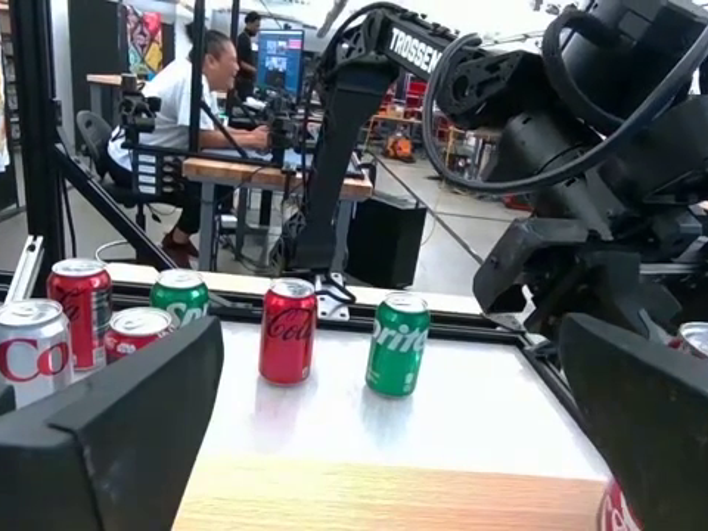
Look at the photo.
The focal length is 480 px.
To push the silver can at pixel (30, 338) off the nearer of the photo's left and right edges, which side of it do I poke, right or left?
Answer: Right.
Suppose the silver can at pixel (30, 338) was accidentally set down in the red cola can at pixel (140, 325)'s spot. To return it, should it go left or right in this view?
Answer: Left.
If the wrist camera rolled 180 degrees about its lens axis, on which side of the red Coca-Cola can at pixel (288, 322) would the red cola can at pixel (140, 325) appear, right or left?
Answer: Right.
